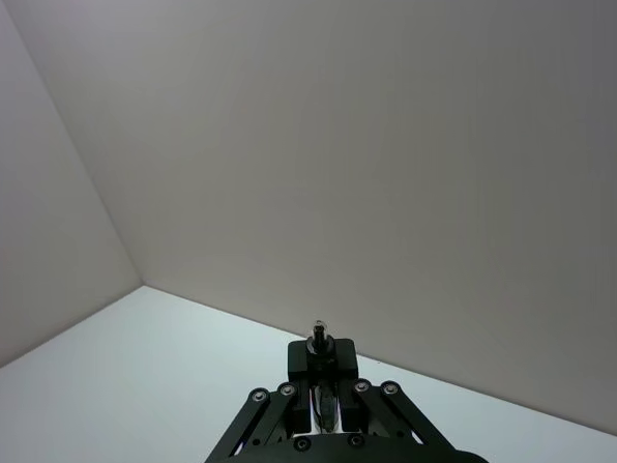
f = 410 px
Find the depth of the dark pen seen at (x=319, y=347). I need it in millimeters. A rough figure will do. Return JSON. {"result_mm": 159}
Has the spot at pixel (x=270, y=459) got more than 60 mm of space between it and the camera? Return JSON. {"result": true}
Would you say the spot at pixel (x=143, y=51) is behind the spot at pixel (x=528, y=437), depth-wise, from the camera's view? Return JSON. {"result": true}
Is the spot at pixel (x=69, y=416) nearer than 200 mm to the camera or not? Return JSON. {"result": false}
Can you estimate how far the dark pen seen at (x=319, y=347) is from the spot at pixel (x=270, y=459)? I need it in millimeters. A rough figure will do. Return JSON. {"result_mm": 57}
